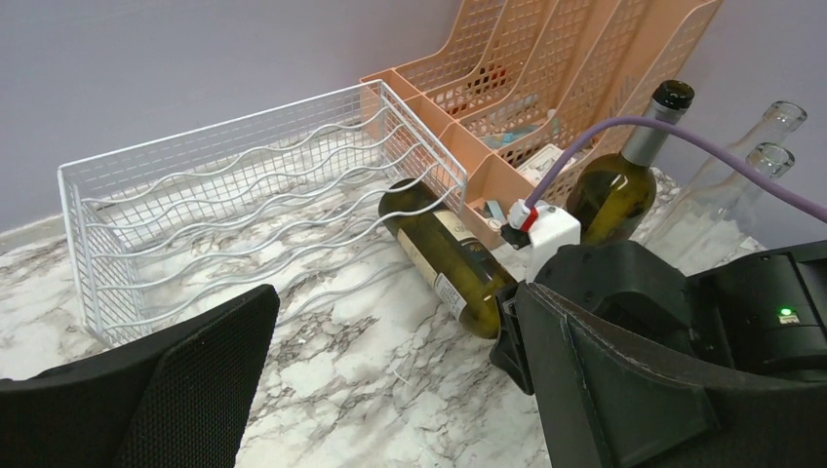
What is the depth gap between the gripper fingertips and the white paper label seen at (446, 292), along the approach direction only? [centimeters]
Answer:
16.2
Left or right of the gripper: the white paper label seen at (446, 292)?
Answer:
right
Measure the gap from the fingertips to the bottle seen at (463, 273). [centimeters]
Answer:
28.8
